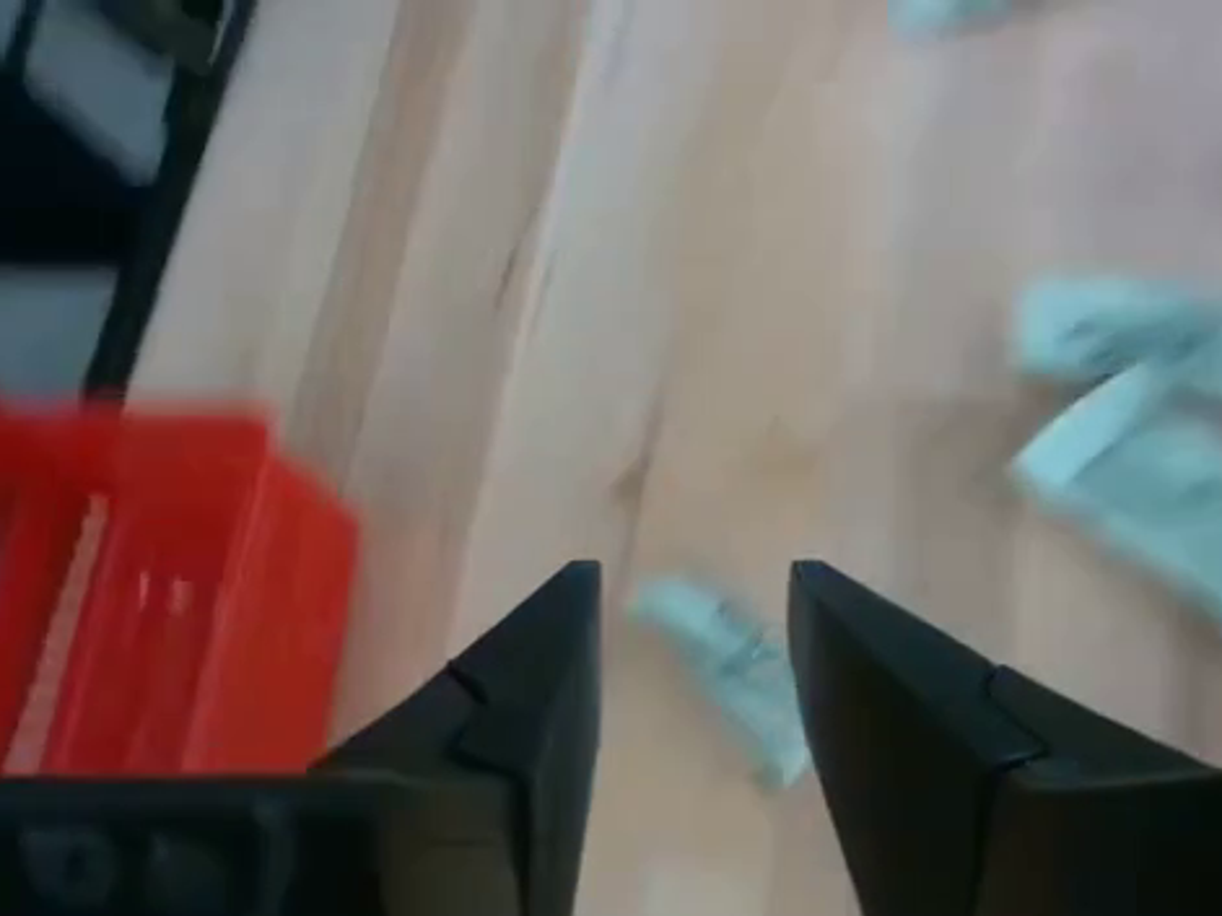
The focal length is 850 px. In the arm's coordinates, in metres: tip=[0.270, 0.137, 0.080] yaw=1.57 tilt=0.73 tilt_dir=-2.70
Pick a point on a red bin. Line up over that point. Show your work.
Red bin: at (99, 631)
Where the gripper would land: (822, 651)
Gap right in the picture: about -0.211 m
Gap up in the picture: about 0.008 m
Picture right, in the arm's axes = (cos(yaw), sin(yaw)) = (cos(1.57), sin(1.57)) = (0.001, 1.000)
Picture up, in the arm's axes = (-sin(yaw), cos(yaw)) = (-1.000, 0.001)
Move = gap right * picture right + gap up * picture up = -0.211 * (0.001, 1.000) + 0.008 * (-1.000, 0.001) = (-0.008, -0.211) m
Goal = tip + move = (0.270, 0.137) + (-0.008, -0.211) = (0.262, -0.074) m
Distance to move = sqrt((-0.008)^2 + (-0.211)^2) = 0.211 m
Lined up before moving (within 0.02 m)? 0.211 >= 0.02, so no
